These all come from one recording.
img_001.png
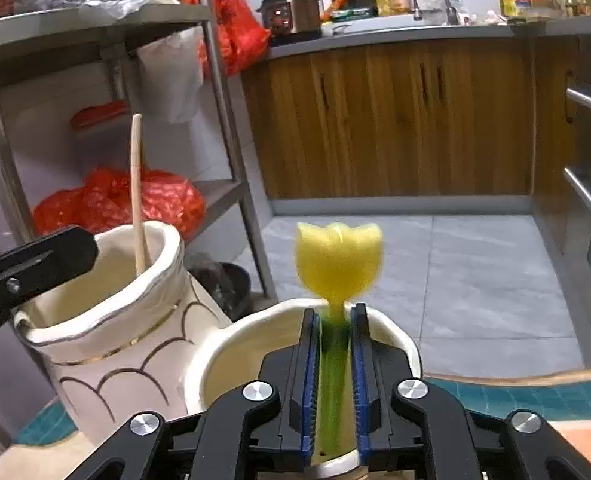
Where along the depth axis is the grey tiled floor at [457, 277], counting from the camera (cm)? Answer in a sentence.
From where the picture was taken, the grey tiled floor at [457, 277] is about 112.9 centimetres away.
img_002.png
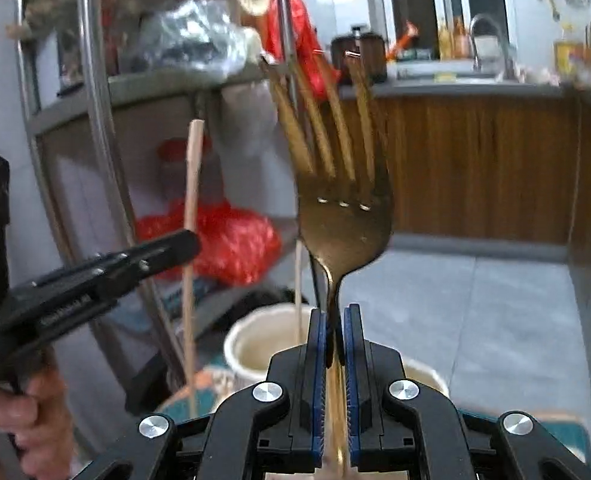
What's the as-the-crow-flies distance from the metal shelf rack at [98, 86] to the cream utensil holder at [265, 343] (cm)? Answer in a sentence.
The 3D distance between the metal shelf rack at [98, 86] and the cream utensil holder at [265, 343] comes to 42.8 centimetres.
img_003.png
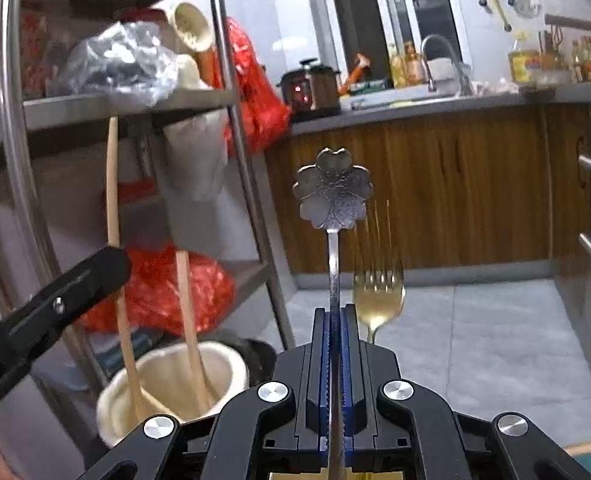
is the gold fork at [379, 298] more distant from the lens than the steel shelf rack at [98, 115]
no
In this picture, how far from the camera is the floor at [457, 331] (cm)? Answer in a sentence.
The range from the camera to the floor at [457, 331] is 119.7 centimetres.
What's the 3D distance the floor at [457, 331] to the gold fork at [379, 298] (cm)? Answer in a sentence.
Going straight from the floor at [457, 331] to the gold fork at [379, 298] covers 118.9 centimetres.
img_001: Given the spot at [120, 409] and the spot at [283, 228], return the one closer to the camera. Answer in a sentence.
Of the two, the spot at [120, 409] and the spot at [283, 228], the one nearest the camera is the spot at [120, 409].
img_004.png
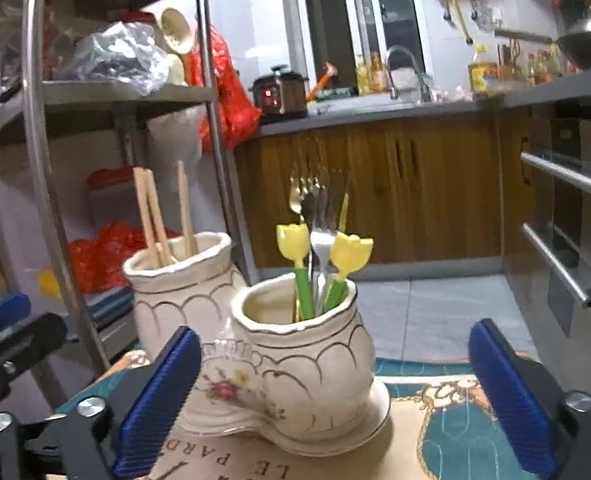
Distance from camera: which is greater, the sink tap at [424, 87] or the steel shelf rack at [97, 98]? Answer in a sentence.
Between the sink tap at [424, 87] and the steel shelf rack at [97, 98], the greater distance from the camera belongs to the sink tap.
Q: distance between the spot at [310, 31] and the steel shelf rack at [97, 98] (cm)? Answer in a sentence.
Measured point to point, the spot at [310, 31] and the steel shelf rack at [97, 98] are 193.1 centimetres apart.
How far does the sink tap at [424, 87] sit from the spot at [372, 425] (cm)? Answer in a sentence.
Measured point to point, the spot at [372, 425] and the sink tap at [424, 87] are 187.1 centimetres apart.
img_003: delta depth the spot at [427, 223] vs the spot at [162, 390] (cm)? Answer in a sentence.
The distance from the camera to the spot at [427, 223] minus the distance to the spot at [162, 390] comes out to 126.8 centimetres.
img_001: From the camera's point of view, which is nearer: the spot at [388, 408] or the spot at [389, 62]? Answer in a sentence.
Out of the spot at [388, 408] and the spot at [389, 62], closest to the camera is the spot at [388, 408].
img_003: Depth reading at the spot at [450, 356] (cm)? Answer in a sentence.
The picture puts the spot at [450, 356] at a depth of 108.3 centimetres.
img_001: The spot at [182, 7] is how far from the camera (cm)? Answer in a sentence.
From where the picture was taken, the spot at [182, 7] is about 61.5 centimetres away.
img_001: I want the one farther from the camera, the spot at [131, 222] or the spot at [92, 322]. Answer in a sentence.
Measured from the camera, the farther of the spot at [131, 222] and the spot at [92, 322] is the spot at [131, 222].
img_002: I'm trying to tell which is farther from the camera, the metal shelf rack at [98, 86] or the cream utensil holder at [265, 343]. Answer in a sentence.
Comparing how far the metal shelf rack at [98, 86] and the cream utensil holder at [265, 343] are from the camera, the farther is the metal shelf rack.
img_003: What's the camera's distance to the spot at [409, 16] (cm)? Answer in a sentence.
In camera coordinates, the spot at [409, 16] has a depth of 176.4 centimetres.
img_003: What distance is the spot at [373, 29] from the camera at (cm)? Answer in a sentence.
The picture puts the spot at [373, 29] at a depth of 187.2 centimetres.
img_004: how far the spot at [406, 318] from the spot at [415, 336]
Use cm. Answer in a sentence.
The spot at [406, 318] and the spot at [415, 336] sit about 13.6 centimetres from each other.
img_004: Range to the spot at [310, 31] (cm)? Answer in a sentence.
The spot at [310, 31] appears at a camera distance of 209.0 centimetres.
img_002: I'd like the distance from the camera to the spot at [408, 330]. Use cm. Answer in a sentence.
The picture puts the spot at [408, 330] at a depth of 122.4 centimetres.
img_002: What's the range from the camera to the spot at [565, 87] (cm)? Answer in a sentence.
The spot at [565, 87] appears at a camera distance of 101.8 centimetres.
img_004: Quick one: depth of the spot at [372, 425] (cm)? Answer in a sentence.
The camera's distance to the spot at [372, 425] comes out to 22.9 centimetres.
